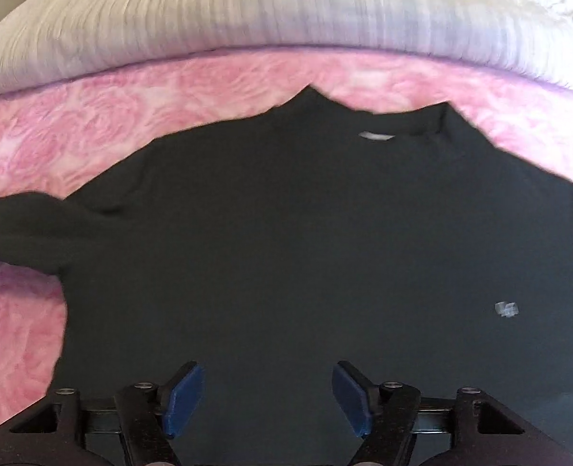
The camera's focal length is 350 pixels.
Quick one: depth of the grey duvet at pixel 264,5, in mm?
431 millimetres
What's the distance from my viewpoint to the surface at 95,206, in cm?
33.1 centimetres
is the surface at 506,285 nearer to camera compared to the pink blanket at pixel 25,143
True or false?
true
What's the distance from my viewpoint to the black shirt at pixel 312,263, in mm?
278 millimetres
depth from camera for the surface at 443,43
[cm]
42.9 centimetres
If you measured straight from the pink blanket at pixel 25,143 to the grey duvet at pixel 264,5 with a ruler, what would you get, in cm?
40.7 centimetres
